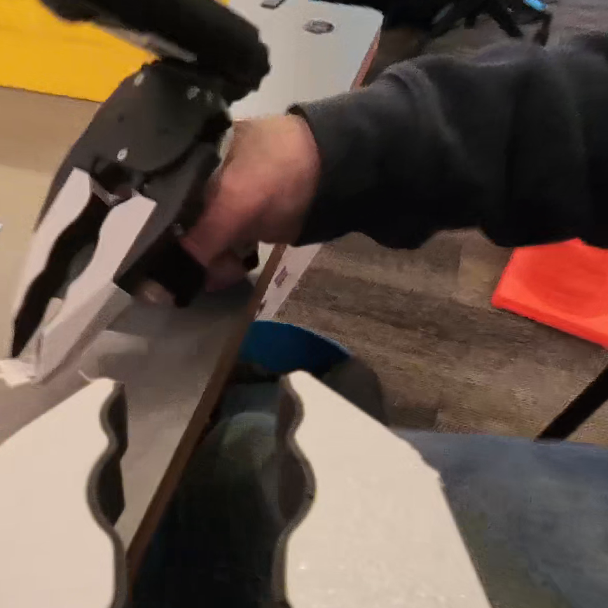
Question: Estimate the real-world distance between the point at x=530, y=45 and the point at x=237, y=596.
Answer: Approximately 0.334 metres.

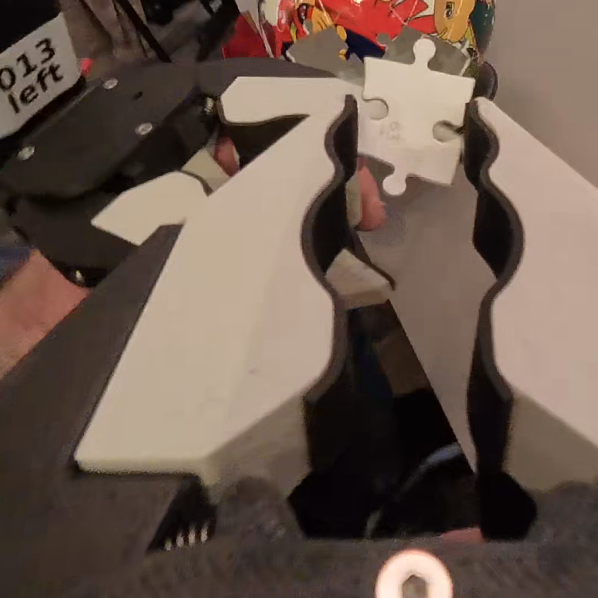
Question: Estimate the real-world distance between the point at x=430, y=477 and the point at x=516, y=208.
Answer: Approximately 0.166 metres.

